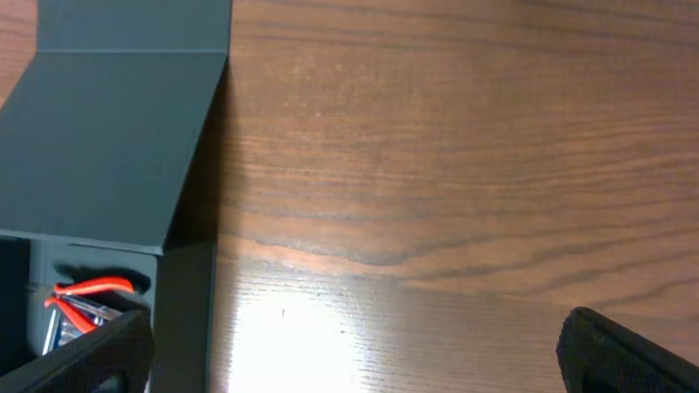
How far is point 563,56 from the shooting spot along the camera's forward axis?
29.7 centimetres

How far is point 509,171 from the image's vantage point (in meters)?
0.304

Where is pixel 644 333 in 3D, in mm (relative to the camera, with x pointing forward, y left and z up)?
(291, -218, -102)

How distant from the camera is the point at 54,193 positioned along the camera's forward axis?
0.958ft

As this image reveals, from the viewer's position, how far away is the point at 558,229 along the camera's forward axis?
29.9 centimetres

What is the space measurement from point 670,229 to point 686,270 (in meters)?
0.031

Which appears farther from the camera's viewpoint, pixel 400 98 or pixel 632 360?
pixel 400 98

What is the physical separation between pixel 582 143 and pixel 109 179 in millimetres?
361

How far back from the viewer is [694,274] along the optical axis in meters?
0.286

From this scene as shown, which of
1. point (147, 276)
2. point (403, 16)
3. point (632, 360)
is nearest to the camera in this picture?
point (632, 360)

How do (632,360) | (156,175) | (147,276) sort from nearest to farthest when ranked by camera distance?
(632,360), (156,175), (147,276)

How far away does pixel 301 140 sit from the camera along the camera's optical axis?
328mm

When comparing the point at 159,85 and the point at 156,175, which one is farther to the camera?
the point at 159,85

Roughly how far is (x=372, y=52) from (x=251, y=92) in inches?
4.26

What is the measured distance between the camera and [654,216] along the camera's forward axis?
29.0 cm

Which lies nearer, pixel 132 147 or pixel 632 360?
pixel 632 360

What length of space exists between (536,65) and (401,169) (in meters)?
0.128

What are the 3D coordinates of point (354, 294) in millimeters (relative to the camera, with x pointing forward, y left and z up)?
(323, -4, -81)

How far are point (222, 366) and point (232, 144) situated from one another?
19.8 cm

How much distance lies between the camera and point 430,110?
1.025 ft

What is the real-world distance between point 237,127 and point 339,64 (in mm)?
103

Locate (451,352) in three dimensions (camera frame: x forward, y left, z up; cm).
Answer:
(31.2, -8.2, -12.5)

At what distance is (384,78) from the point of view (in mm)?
317
